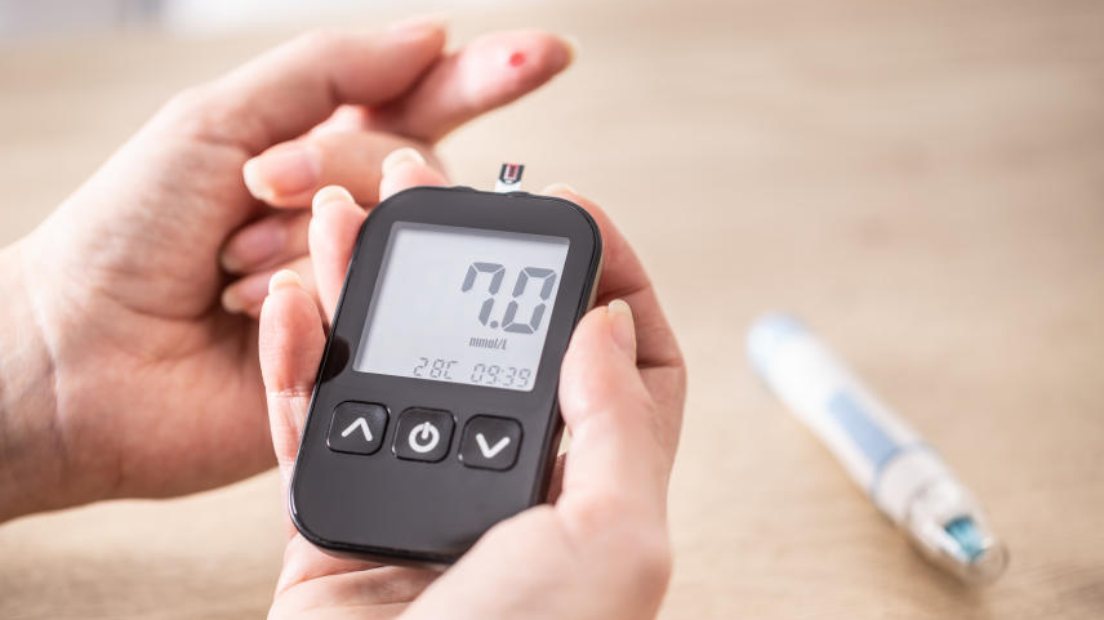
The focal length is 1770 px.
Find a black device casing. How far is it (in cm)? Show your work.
Location: (446, 486)
Edge pixels: (364, 558), (526, 195)
Size in the image = √((526 − 364)² + (558 − 195)²) = 398 px
True size ≈ 8.4 cm
Depth = focal length × true size ÷ size in the image = 1770 × 8.4 ÷ 398 = 37.4 cm
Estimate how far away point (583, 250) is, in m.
0.387
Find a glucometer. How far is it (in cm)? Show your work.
Location: (444, 370)
Edge pixels: (363, 556), (517, 169)
Size in the image = √((517 − 363)² + (556 − 169)²) = 417 px
True size ≈ 9.0 cm
Depth = focal length × true size ÷ size in the image = 1770 × 9.0 ÷ 417 = 38.2 cm
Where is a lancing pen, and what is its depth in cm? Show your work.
Location: (876, 450)
Edge pixels: (757, 321), (997, 574)
Size in the image = √((997 − 757)² + (574 − 321)²) = 349 px
True size ≈ 8.8 cm
Depth = focal length × true size ÷ size in the image = 1770 × 8.8 ÷ 349 = 44.6 cm
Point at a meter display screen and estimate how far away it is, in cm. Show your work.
Location: (462, 304)
Edge pixels: (364, 330), (557, 284)
Size in the image = √((557 − 364)² + (330 − 284)²) = 198 px
True size ≈ 4.4 cm
Depth = focal length × true size ÷ size in the image = 1770 × 4.4 ÷ 198 = 39.3 cm
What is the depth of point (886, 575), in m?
0.429
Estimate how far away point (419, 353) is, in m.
0.388
